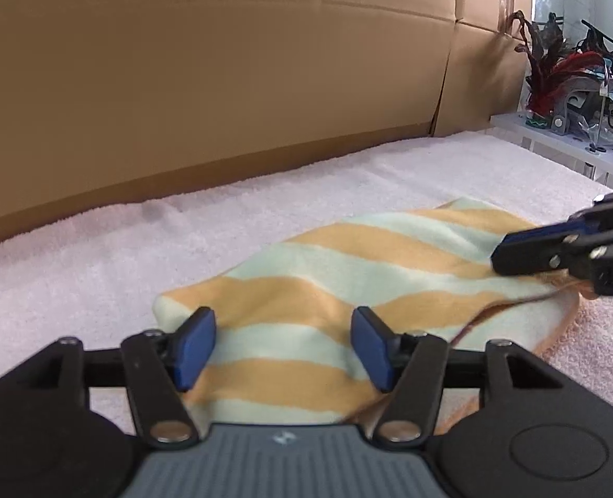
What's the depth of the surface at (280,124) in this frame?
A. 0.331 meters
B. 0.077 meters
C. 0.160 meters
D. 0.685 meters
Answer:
A
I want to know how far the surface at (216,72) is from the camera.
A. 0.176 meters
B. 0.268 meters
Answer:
B
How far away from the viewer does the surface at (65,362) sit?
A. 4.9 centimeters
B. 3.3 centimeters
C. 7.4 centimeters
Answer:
C
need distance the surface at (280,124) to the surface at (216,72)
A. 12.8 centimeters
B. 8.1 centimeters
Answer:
B
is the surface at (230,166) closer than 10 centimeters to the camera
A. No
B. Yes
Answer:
A
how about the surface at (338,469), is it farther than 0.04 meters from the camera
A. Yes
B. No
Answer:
A
